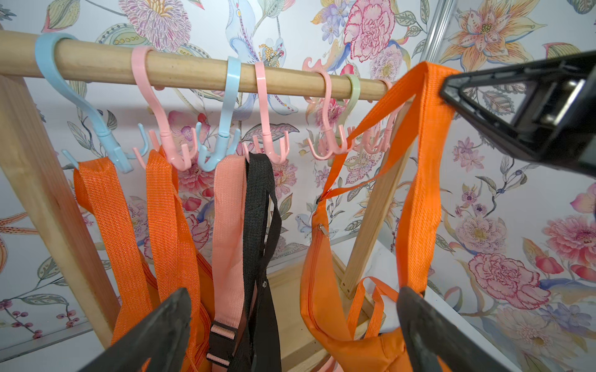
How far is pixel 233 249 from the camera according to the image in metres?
0.282

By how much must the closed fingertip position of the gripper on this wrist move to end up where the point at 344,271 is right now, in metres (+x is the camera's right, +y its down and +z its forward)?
(0.156, 0.215, 0.564)

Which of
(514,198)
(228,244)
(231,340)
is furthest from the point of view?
(514,198)

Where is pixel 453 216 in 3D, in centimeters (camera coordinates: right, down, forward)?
(51.1, 10.5, 67.3)

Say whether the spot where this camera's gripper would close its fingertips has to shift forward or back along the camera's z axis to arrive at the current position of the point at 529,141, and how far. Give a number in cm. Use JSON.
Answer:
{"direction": "forward", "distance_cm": 5.0}

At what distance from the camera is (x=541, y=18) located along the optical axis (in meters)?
0.472

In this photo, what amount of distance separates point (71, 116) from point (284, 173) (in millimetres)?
454

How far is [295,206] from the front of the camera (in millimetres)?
718

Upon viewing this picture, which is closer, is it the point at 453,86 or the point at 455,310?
the point at 453,86

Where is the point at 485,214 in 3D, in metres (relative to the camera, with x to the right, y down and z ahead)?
(0.549, 0.090, 0.600)

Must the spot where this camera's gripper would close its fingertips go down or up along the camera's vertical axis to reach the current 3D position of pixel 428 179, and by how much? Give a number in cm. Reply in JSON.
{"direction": "up", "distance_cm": 5.2}

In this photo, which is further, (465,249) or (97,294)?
(465,249)

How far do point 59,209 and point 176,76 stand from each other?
163 mm

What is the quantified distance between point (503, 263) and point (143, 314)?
2.712 feet

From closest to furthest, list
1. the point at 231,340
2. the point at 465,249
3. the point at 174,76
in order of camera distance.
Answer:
the point at 174,76 → the point at 231,340 → the point at 465,249

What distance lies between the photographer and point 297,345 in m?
0.510

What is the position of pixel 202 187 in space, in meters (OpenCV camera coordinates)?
(-0.234, 0.015, 0.529)

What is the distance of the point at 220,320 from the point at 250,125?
0.386 metres

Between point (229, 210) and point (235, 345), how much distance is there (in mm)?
200

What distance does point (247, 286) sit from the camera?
0.220m

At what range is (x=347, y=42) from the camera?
541 millimetres

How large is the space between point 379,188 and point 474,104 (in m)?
0.334

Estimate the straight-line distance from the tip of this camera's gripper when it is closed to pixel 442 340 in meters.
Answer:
0.055

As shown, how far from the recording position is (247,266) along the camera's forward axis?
22.2 centimetres

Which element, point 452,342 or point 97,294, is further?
point 97,294

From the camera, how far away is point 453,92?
0.545 feet

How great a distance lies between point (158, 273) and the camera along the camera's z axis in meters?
0.214
